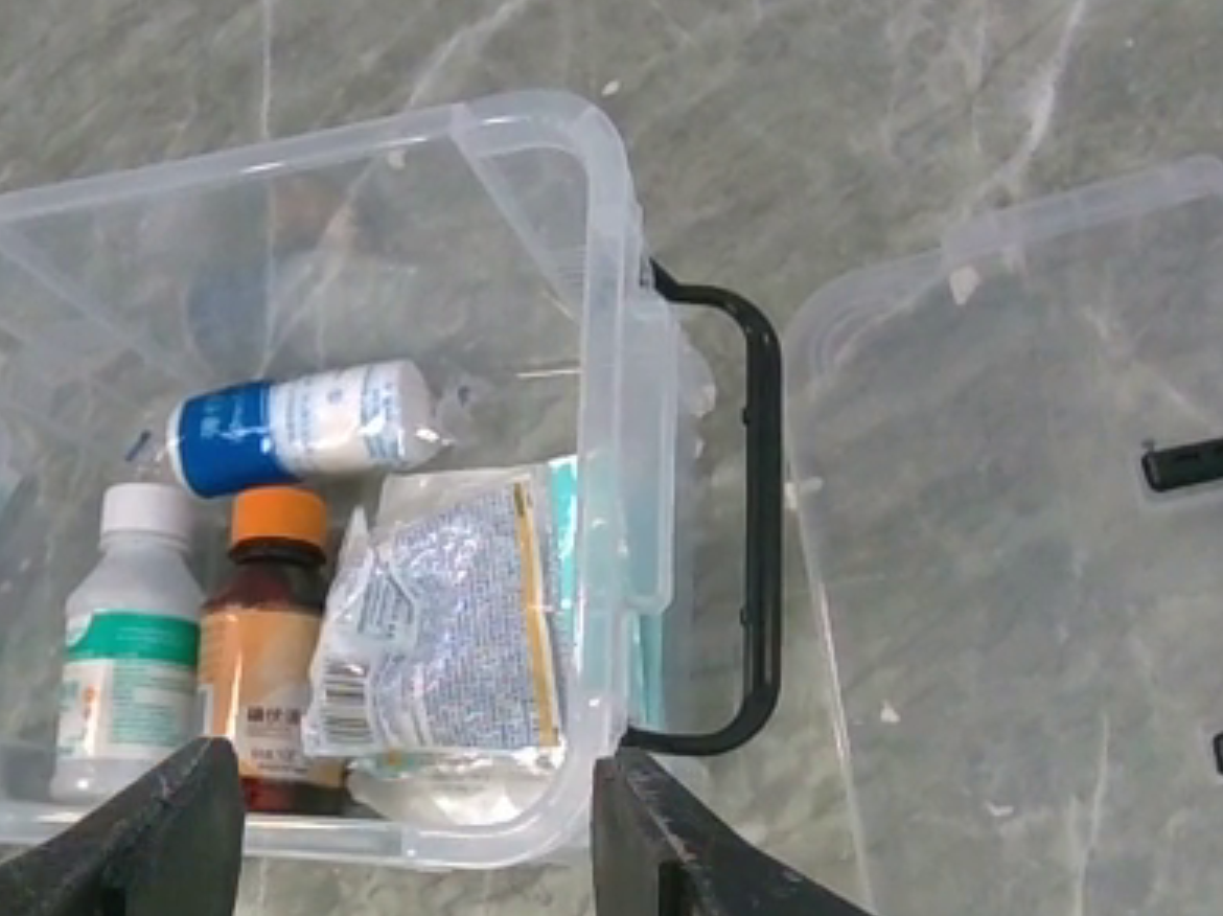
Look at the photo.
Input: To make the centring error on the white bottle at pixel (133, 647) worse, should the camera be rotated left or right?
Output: Right
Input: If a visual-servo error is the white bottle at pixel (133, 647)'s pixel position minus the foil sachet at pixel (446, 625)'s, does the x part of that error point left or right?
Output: Left
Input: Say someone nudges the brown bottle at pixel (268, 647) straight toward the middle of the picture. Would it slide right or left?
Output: Right
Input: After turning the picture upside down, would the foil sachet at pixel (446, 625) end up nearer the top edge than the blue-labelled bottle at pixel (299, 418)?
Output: Yes
